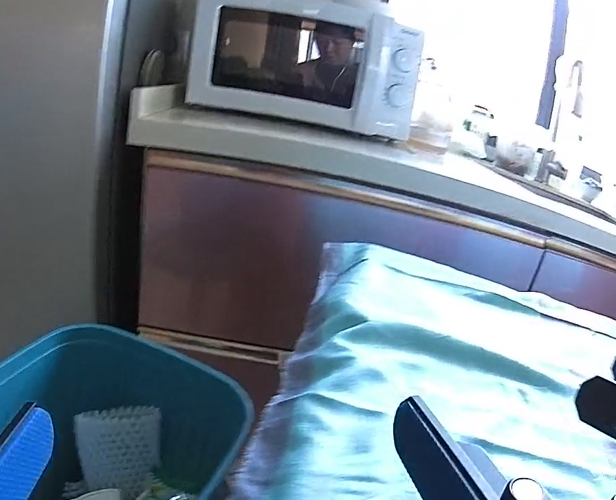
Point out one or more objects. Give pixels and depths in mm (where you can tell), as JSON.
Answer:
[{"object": "counter", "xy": [425, 163], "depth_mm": 702}, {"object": "white microwave", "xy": [301, 60], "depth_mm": 744}, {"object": "teal cloth", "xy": [390, 459]}, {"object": "blue trash bin", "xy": [88, 369], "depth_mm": 315}]

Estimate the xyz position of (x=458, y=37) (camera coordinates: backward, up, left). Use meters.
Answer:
(-1.181, 0.677, -0.512)

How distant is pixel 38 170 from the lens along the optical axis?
1.591 ft

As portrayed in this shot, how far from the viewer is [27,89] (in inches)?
17.36

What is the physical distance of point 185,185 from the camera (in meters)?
0.61

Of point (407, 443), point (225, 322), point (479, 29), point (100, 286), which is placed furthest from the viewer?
point (479, 29)

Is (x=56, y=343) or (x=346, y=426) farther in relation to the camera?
(x=56, y=343)

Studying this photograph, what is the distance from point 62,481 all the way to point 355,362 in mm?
298

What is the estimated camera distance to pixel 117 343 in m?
0.32

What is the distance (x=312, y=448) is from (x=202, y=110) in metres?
0.68

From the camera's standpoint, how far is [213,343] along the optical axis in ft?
2.37

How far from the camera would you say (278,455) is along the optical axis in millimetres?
203

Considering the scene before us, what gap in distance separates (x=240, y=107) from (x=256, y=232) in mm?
271

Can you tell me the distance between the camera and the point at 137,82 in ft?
1.97

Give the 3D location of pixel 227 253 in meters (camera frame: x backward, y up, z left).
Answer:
(-0.659, -0.004, 0.127)

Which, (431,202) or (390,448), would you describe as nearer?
(390,448)

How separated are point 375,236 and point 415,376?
0.41m

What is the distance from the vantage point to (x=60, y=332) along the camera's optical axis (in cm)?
29.9
